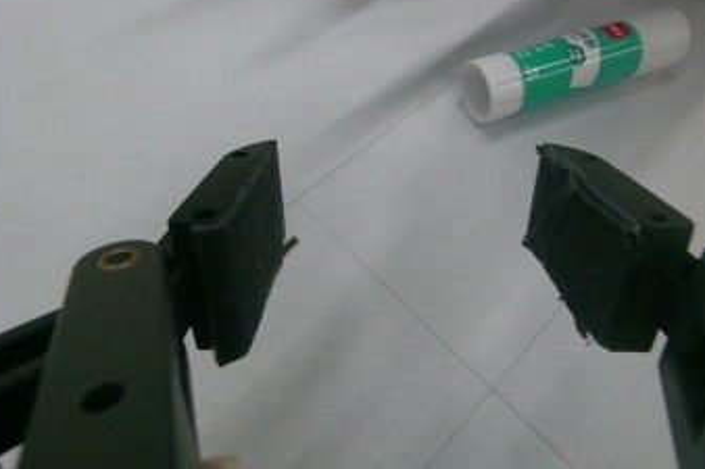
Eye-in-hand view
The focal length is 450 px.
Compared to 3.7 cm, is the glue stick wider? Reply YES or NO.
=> NO
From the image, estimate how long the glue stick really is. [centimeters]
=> It comes to about 10.0 cm.
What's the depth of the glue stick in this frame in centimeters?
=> The depth is 17.0 cm.
